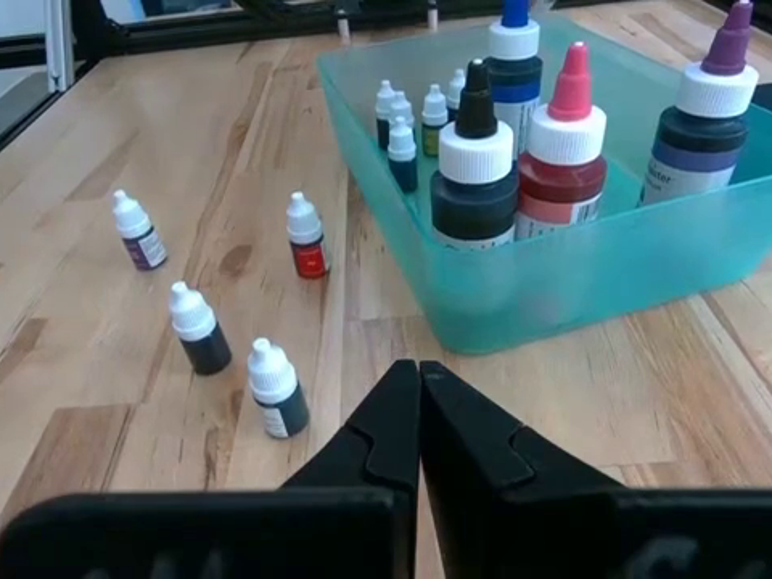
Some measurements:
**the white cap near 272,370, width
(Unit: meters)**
0.018 meters wide.

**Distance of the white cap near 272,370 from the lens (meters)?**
0.196 meters, roughly.

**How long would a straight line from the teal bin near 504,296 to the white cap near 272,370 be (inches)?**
Around 3.7 inches, point to point.

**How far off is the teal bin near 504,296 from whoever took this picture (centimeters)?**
The camera is 20.8 centimeters from the teal bin near 504,296.

